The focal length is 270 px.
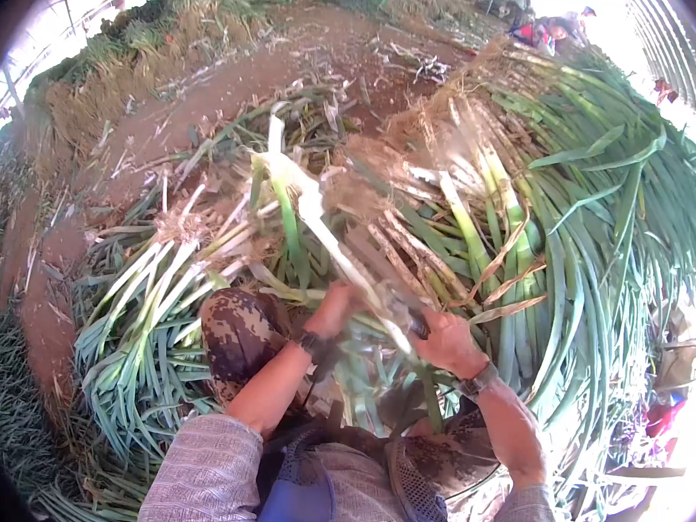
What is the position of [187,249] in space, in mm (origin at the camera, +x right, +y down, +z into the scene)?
(-457, -33, 664)

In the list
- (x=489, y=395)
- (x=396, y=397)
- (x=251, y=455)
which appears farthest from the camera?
(x=396, y=397)

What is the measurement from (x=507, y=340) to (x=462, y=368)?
0.164 metres

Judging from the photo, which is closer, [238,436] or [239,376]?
[238,436]

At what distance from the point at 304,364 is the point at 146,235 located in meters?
0.896

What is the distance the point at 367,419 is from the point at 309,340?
0.504 m

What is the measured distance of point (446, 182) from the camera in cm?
51.6

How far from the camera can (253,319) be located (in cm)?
41.6

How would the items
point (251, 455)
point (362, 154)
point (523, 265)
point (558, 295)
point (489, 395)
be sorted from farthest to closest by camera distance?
point (362, 154), point (523, 265), point (558, 295), point (489, 395), point (251, 455)

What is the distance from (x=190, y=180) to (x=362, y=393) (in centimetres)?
112.5

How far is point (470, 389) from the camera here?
0.342 meters

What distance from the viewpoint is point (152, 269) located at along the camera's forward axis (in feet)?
2.162

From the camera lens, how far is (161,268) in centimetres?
66.8

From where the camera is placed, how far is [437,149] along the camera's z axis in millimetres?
531

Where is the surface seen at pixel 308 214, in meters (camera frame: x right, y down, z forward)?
(-0.070, -0.081, 0.462)

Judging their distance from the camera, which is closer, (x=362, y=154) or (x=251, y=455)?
(x=251, y=455)

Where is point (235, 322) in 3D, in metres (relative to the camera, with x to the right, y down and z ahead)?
(-0.178, 0.096, 0.391)

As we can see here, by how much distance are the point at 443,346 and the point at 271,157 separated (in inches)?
16.37

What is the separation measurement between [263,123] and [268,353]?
1110 mm

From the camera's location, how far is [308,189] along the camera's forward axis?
0.465 m

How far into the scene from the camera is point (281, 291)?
86.5 centimetres

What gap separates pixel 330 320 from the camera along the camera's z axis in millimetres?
466

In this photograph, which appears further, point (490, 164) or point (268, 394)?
point (490, 164)
